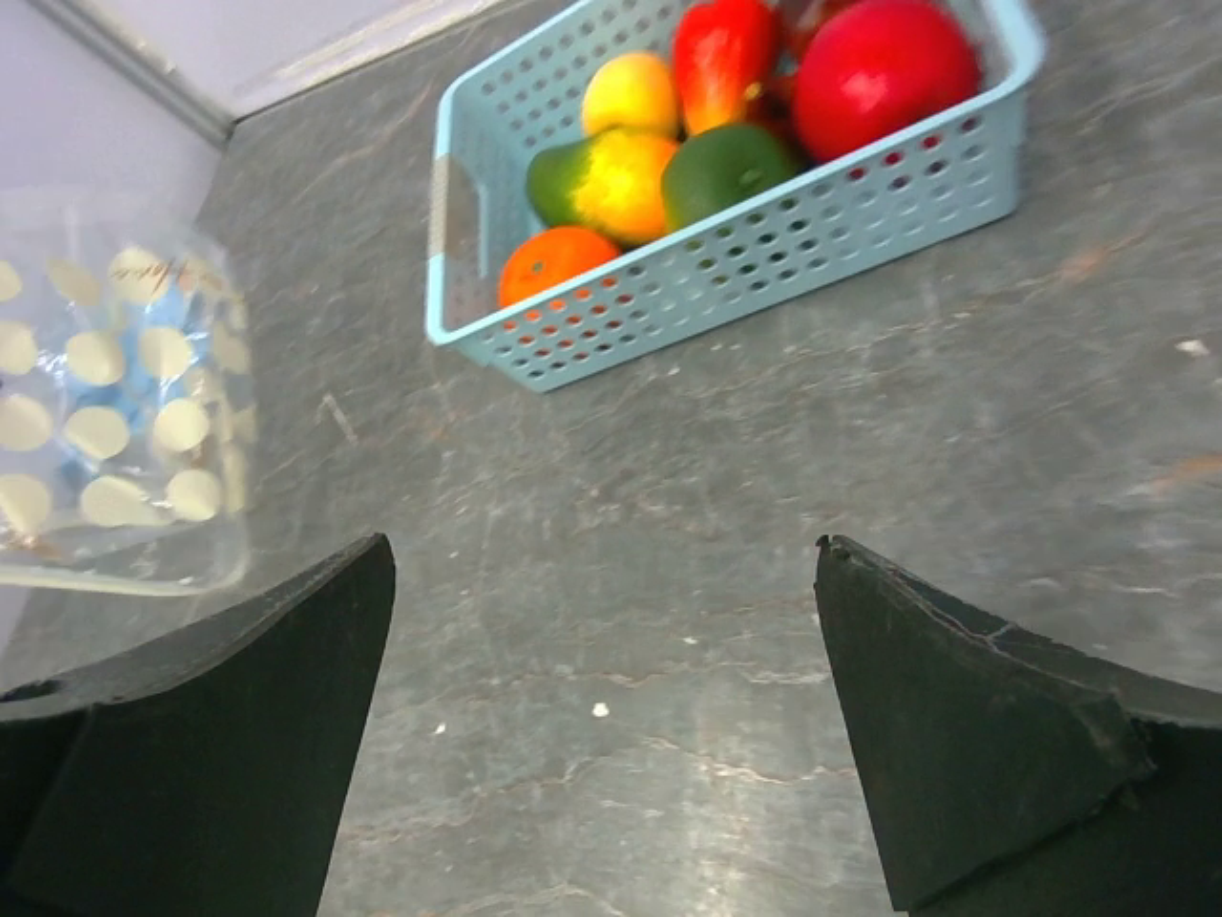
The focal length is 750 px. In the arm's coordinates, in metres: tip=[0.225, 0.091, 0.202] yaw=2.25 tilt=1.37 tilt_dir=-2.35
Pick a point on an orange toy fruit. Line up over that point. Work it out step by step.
Orange toy fruit: at (562, 253)
Going straight down, the gripper lands at: (850, 682)
Offset right in the picture ≈ -0.104 m
Offset up in the picture ≈ 0.224 m
Picture right, in the arm's axes = (cos(yaw), sin(yaw)) = (cos(2.25), sin(2.25)) = (-0.628, 0.778)
Picture up, in the arm's axes = (-sin(yaw), cos(yaw)) = (-0.778, -0.628)
Move = offset right × picture right + offset up × picture up = -0.104 × (-0.628, 0.778) + 0.224 × (-0.778, -0.628) = (-0.109, -0.222) m
Target = tip + move = (0.225, 0.091) + (-0.109, -0.222) = (0.116, -0.131) m
Distance to move = √((-0.109)² + (-0.222)²) = 0.247 m
Already lined up (within 0.02 m)? 0.247 ≥ 0.02, so no
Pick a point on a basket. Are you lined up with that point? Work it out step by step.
Basket: at (940, 180)
Going straight down, the gripper lands at: (850, 682)
Offset right in the picture ≈ 0.078 m
Offset up in the picture ≈ 0.191 m
Picture right, in the arm's axes = (cos(yaw), sin(yaw)) = (cos(2.25), sin(2.25)) = (-0.628, 0.778)
Picture up, in the arm's axes = (-sin(yaw), cos(yaw)) = (-0.778, -0.628)
Move = offset right × picture right + offset up × picture up = 0.078 × (-0.628, 0.778) + 0.191 × (-0.778, -0.628) = (-0.198, -0.059) m
Target = tip + move = (0.225, 0.091) + (-0.198, -0.059) = (0.027, 0.032) m
Distance to move = √((-0.198)² + (-0.059)²) = 0.207 m
Lined up (within 0.02 m)? 0.207 ≥ 0.02, so no
